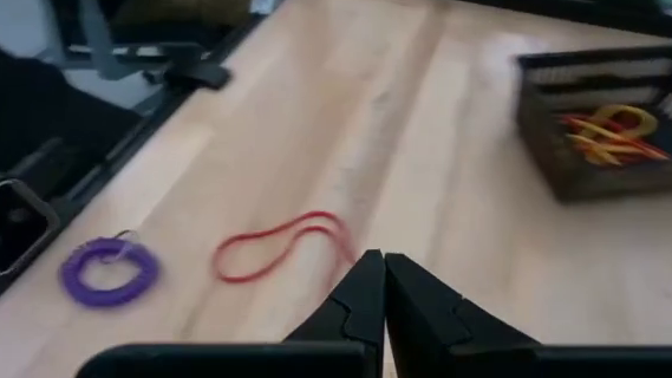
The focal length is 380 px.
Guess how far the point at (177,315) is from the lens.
The depth is 21.3 cm.
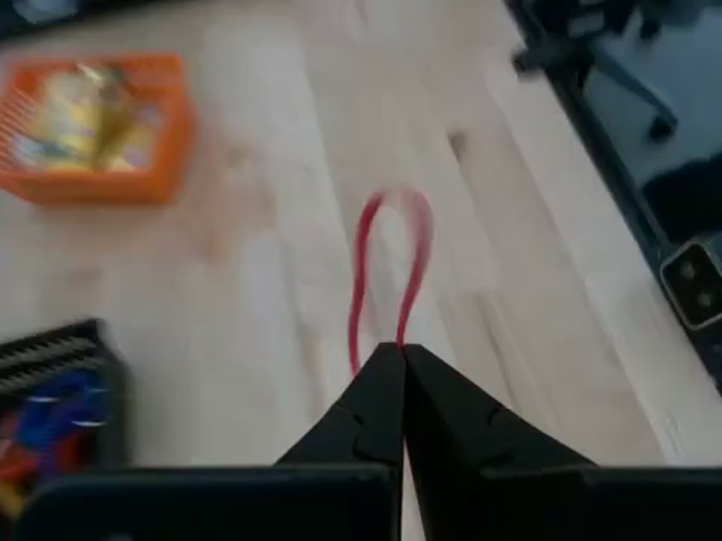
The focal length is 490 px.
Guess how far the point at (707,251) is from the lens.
The depth is 28.4 cm.
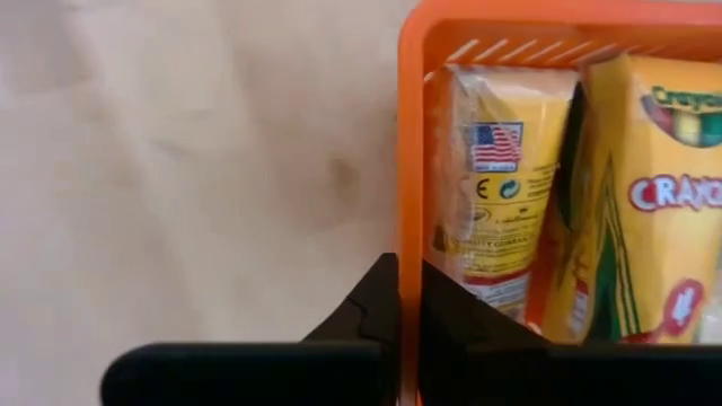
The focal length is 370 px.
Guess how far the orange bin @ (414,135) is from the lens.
The depth is 7.5 cm.
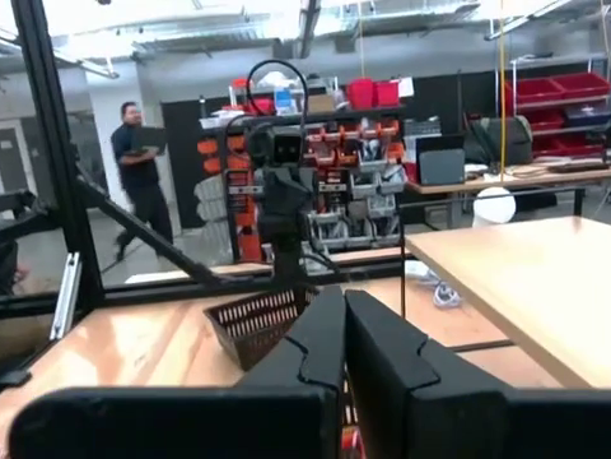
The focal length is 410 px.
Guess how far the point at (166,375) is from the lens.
The depth is 49.5 cm.
